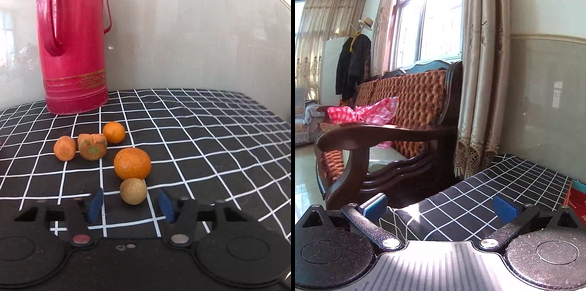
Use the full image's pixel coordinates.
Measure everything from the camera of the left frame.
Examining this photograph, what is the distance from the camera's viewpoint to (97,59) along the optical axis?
0.960 feet

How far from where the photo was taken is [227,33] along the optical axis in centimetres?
41.4

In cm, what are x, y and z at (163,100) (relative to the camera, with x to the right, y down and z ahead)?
(4.5, -10.7, 38.5)

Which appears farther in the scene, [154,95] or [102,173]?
[154,95]

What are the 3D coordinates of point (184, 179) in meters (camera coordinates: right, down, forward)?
(0.046, 0.039, 0.187)

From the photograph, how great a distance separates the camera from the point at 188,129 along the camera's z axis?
0.280 metres

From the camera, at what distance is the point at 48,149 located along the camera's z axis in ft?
0.706

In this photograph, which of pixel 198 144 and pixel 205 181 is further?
pixel 198 144

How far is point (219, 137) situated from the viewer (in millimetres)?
267

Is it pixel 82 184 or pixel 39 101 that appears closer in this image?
pixel 82 184

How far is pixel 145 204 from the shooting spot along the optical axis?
156 mm

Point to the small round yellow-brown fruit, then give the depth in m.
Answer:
(133, 190), 0.147 m

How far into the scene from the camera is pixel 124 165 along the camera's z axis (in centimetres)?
16.2

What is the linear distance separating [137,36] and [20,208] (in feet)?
1.488

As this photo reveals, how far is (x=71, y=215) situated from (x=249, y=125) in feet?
1.212

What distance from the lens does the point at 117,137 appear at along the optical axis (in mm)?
222

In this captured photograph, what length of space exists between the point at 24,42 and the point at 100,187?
0.445 meters

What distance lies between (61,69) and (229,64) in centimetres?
52.2
